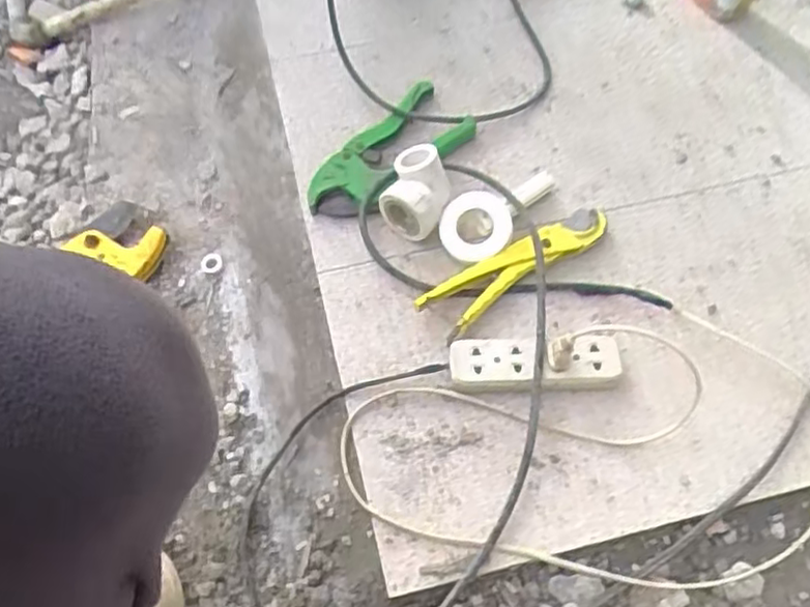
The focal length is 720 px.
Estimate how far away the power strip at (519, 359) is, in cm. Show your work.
Opposite edges: (449, 366), (622, 361)
True size across the line of sight ≈ 15.0 cm
Apparent size = √((622 − 449)² + (366 − 361)²) = 173 px
Depth = focal length × true size / apparent size = 720 × 15.0 / 173 = 62.4 cm
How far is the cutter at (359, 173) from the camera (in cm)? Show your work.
Opposite edges: (306, 196), (434, 91)
True size across the line of sight ≈ 17.1 cm
Apparent size = √((434 − 306)² + (196 − 91)²) = 166 px
Depth = focal length × true size / apparent size = 720 × 17.1 / 166 = 74.2 cm
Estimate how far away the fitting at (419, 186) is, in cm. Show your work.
Opposite edges: (414, 145), (414, 241)
True size across the line of sight ≈ 9.3 cm
Apparent size = 241 − 145 = 96 px
Depth = focal length × true size / apparent size = 720 × 9.3 / 96 = 69.8 cm
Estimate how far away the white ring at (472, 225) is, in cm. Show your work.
Opposite edges: (438, 227), (513, 227)
True size across the line of sight ≈ 7.2 cm
Apparent size = 513 − 438 = 75 px
Depth = focal length × true size / apparent size = 720 × 7.2 / 75 = 69.1 cm
